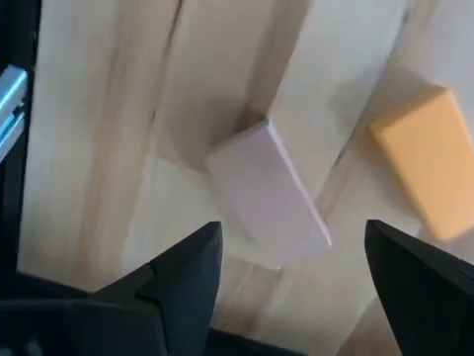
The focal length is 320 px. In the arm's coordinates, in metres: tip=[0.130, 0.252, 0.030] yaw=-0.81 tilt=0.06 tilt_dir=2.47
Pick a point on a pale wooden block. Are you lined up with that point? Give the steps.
Pale wooden block: at (269, 194)
Spot straight below the gripper: (295, 188)
Error right in the picture ≈ -0.012 m
Error up in the picture ≈ -0.004 m
Picture right, in the arm's axes = (cos(yaw), sin(yaw)) = (cos(-0.81), sin(-0.81)) = (0.689, -0.724)
Picture up, in the arm's axes = (-sin(yaw), cos(yaw)) = (0.724, 0.689)
Move = error right × picture right + error up × picture up = -0.012 × (0.689, -0.724) + (-0.004) × (0.724, 0.689) = (-0.011, 0.006) m
Target = tip + move = (0.130, 0.252) + (-0.011, 0.006) = (0.119, 0.258) m
Distance to move = √((-0.011)² + 0.006²) = 0.013 m
Lined up (within 0.02 m)? 0.013 < 0.02, so yes
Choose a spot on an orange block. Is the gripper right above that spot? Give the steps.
Orange block: at (436, 162)
Spot straight below the gripper: (295, 188)
Error right in the picture ≈ 0.057 m
Error up in the picture ≈ 0.015 m
Picture right, in the arm's axes = (cos(yaw), sin(yaw)) = (cos(-0.81), sin(-0.81)) = (0.689, -0.724)
Picture up, in the arm's axes = (-sin(yaw), cos(yaw)) = (0.724, 0.689)
Move = error right × picture right + error up × picture up = 0.057 × (0.689, -0.724) + 0.015 × (0.724, 0.689) = (0.050, -0.031) m
Target = tip + move = (0.130, 0.252) + (0.050, -0.031) = (0.180, 0.221) m
Distance to move = √(0.050² + (-0.031)²) = 0.059 m
Lined up (within 0.02 m)? 0.059 ≥ 0.02, so no
